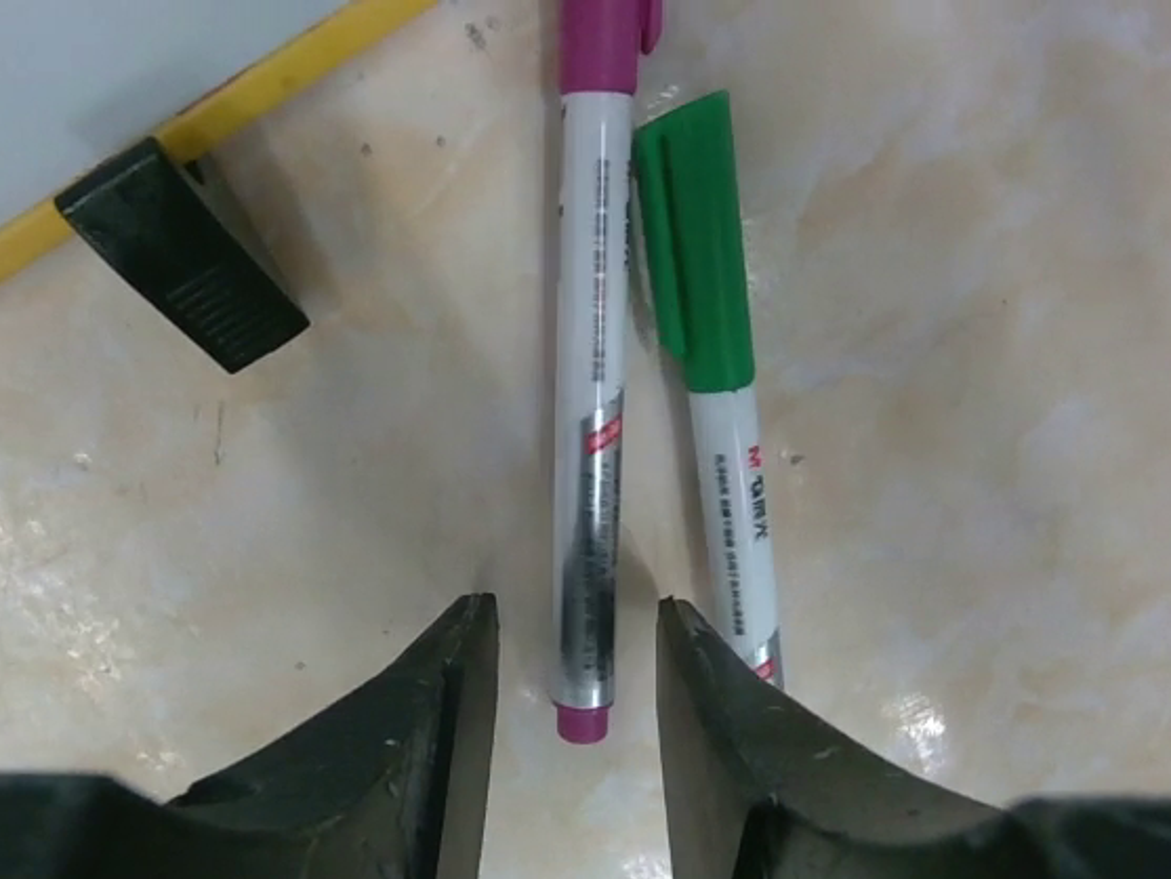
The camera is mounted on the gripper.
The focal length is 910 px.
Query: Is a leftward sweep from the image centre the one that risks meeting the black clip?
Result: Yes.
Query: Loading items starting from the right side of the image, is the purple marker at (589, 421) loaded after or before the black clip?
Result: Before.
